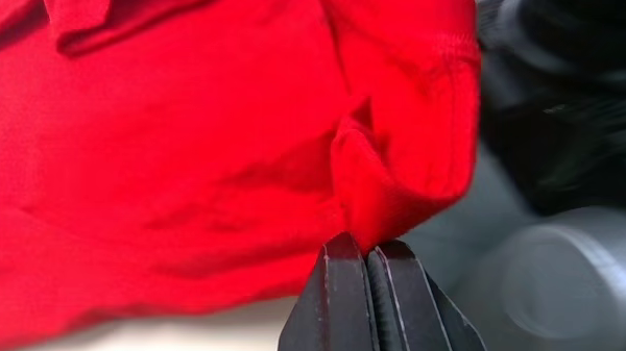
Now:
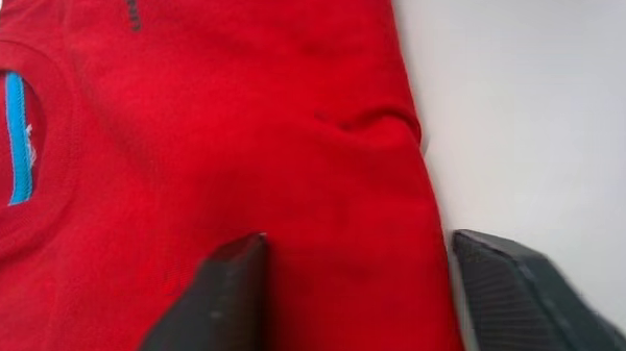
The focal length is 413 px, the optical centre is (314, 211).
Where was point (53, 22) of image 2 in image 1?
out of view
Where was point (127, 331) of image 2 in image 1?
out of view
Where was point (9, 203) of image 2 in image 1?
out of view
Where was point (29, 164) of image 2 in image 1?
out of view
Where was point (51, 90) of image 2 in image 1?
out of view
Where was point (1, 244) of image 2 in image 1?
out of view
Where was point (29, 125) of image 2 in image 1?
out of view
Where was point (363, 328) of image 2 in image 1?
out of view
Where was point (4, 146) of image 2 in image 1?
out of view
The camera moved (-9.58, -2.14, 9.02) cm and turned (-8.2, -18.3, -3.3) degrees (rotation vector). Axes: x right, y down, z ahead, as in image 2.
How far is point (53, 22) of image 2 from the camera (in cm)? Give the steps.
In image 1: out of view, so can't triangulate
Depth by eye ≈ 14.3 cm
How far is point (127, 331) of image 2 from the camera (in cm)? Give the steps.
In image 1: out of view, so can't triangulate
Depth by eye ≈ 9.7 cm
